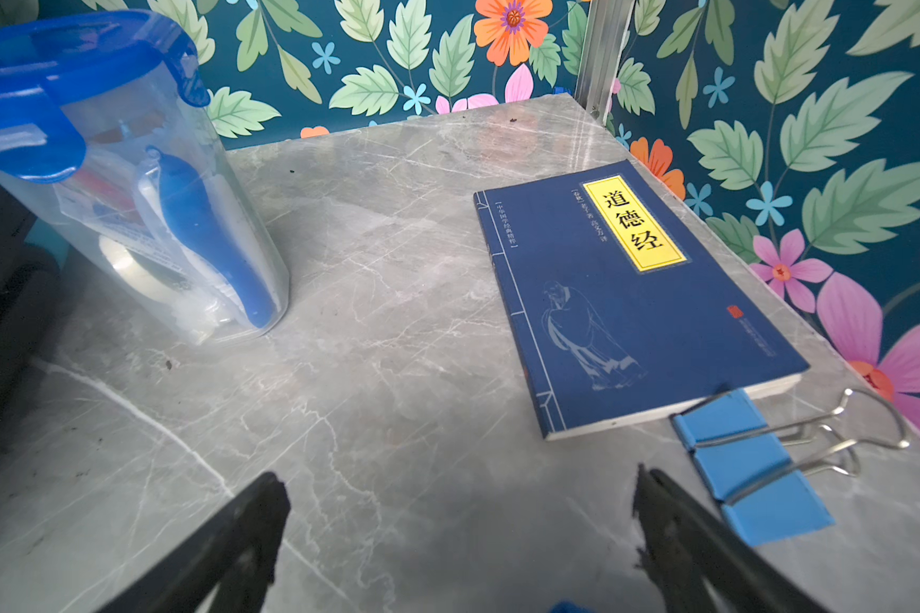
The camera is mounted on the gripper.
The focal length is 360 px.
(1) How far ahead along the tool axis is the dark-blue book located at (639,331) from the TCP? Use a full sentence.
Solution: The fingertips would draw level with the dark-blue book located at (639,331) after a forward move of 10.3 cm.
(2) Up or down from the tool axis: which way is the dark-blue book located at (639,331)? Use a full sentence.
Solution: In the gripper's frame, pointing straight at the dark-blue book located at (639,331) requires the gripper to move down.
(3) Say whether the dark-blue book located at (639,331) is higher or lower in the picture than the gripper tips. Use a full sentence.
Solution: In the picture, the dark-blue book located at (639,331) appears higher than the gripper tips.
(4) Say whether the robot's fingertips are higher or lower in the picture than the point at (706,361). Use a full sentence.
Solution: The robot's fingertips are lower in the picture.
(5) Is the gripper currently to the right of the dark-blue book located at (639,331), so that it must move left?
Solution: no
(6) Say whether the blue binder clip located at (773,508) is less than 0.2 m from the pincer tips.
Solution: yes
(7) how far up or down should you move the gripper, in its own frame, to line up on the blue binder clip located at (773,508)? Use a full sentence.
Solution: The gripper's vertical error to the blue binder clip located at (773,508), expressed in its own frame, is 5.0 cm down.
